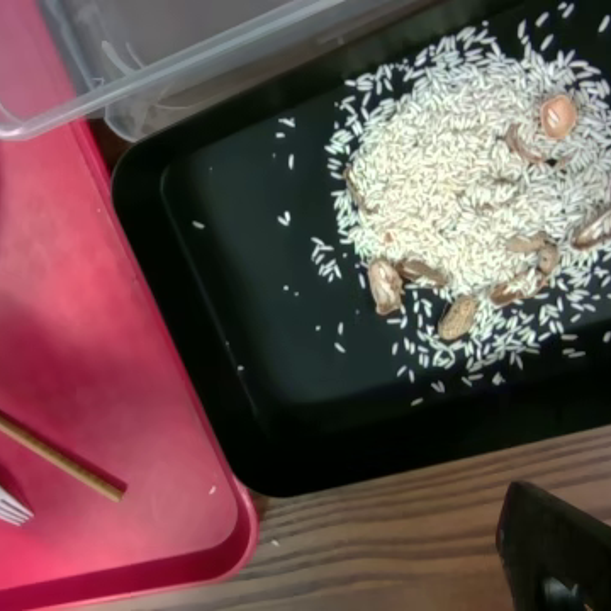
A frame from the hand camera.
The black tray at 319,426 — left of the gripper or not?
no

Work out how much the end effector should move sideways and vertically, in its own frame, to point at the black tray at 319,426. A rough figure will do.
5 cm to the right and 12 cm down

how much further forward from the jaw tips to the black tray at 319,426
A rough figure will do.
18 cm

